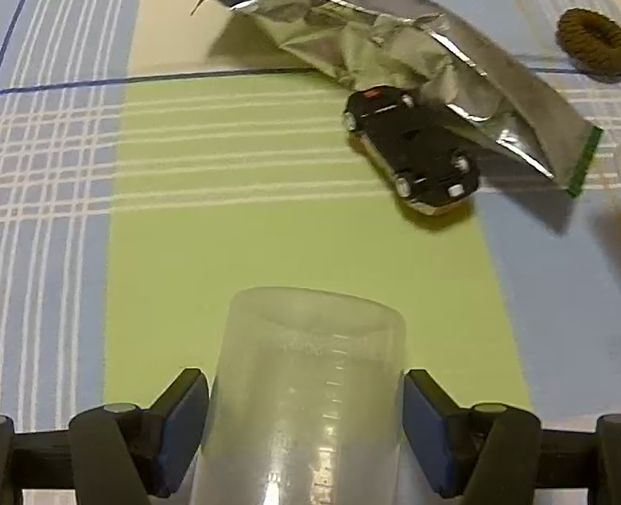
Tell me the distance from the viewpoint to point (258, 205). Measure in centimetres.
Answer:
23.3 centimetres.
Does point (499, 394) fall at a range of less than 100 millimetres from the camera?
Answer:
No.
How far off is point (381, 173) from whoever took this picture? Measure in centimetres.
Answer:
24.3 centimetres.
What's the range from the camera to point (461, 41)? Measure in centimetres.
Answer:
21.3 centimetres.
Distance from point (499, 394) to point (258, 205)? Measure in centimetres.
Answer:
11.6 centimetres.
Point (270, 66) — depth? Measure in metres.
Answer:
0.271 metres.
